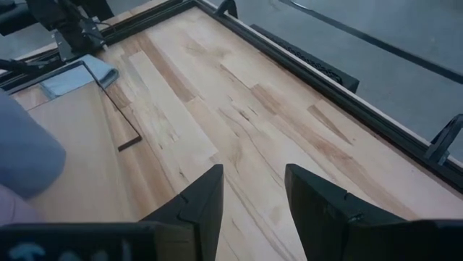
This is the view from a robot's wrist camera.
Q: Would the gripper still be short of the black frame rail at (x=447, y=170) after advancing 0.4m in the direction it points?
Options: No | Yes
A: No
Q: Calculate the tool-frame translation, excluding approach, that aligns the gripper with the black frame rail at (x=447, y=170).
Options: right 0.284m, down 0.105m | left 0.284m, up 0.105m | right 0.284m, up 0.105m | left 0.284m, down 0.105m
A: right 0.284m, down 0.105m
